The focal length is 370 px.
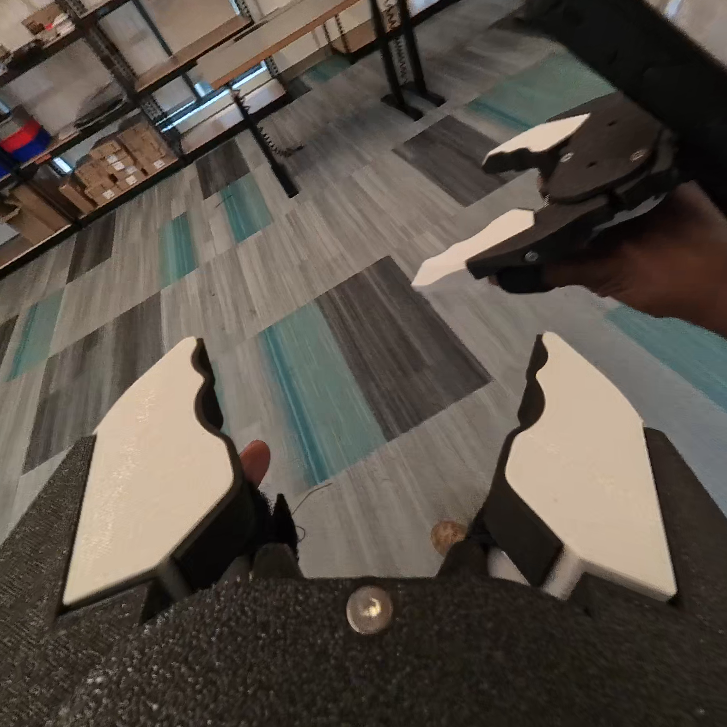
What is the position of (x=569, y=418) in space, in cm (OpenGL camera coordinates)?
(4.7, -1.2, -8.4)

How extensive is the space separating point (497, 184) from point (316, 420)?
1.513 meters

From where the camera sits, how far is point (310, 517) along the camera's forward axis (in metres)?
1.341

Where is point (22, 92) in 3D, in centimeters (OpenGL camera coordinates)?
(-309.0, 246.2, -334.6)

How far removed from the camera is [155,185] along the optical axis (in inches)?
144.40

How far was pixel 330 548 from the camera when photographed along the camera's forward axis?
126.1cm

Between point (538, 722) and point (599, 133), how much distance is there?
0.769 feet

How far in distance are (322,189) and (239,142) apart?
1.628m

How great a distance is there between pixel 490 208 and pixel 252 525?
2031mm

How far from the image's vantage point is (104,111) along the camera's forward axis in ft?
10.001

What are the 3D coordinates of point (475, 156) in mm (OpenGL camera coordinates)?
(644, 1192, -2084)

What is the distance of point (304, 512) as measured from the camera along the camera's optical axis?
1.359 meters

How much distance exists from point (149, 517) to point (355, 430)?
1408mm

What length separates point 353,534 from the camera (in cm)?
125.7

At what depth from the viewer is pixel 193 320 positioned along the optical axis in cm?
222.5

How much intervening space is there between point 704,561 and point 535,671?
0.117 ft

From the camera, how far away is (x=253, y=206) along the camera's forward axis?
2718 mm

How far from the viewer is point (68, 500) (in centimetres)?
7.1
